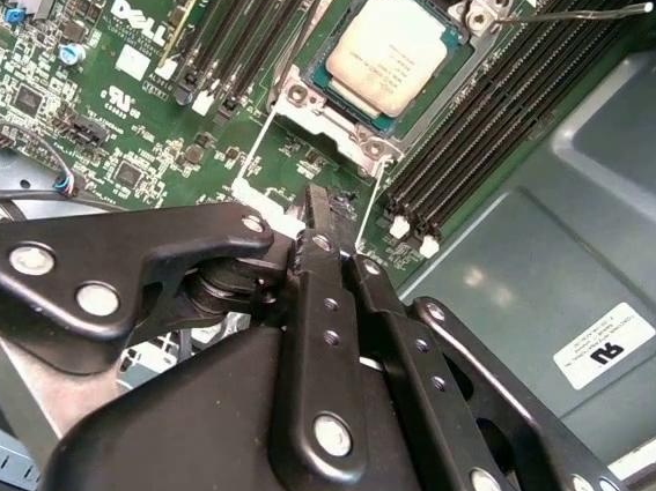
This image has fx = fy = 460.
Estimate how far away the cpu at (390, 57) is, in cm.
21.0
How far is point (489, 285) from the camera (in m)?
0.210
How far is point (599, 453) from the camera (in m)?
0.128
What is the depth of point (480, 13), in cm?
19.3
